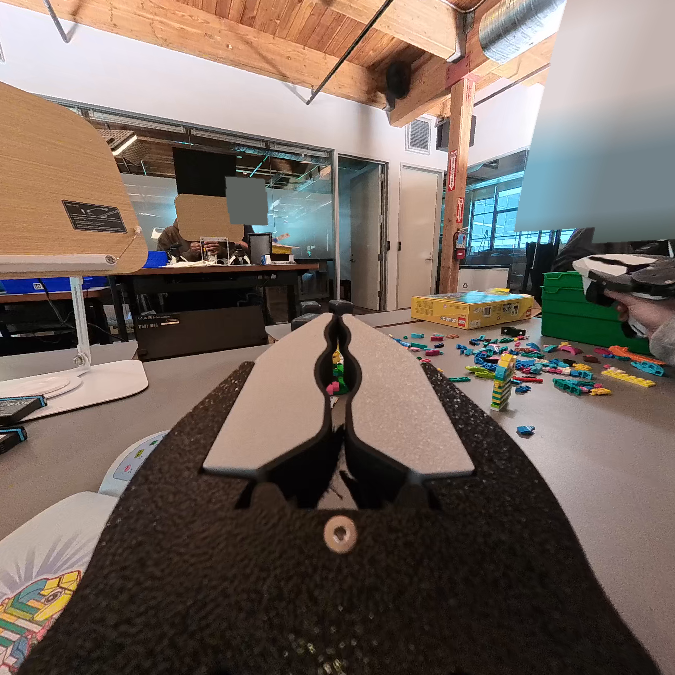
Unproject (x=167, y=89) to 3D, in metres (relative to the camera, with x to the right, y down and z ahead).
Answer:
(-1.817, -2.651, 3.027)

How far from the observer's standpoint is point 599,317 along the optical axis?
50.8 centimetres

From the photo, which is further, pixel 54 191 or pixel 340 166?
pixel 340 166

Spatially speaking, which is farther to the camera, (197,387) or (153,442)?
(197,387)

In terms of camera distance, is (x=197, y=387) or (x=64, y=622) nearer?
(x=64, y=622)

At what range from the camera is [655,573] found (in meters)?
0.145

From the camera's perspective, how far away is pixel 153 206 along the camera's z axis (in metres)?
3.334

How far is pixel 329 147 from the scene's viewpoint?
3990mm

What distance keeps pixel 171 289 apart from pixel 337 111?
3.817 m

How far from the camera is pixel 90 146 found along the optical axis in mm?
415

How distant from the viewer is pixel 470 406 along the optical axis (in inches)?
3.14

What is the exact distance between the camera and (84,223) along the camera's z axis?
1.278 feet

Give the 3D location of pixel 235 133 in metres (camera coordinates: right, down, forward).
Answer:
(-1.225, -2.457, 3.410)

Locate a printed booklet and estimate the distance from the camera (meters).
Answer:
(36, 602), 0.126 meters

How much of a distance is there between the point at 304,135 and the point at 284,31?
986 mm

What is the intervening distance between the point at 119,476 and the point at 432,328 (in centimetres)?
62.9

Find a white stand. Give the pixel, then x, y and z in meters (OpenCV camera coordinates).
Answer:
(91, 380), at (-0.344, 0.060, 0.396)

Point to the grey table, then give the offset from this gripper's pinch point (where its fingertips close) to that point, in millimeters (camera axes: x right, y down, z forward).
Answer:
[584, 475], offset (184, 112, 67)

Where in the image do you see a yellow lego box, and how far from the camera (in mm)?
(471, 308), 647 mm

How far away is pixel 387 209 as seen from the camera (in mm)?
4674

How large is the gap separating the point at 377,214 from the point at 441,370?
4893mm
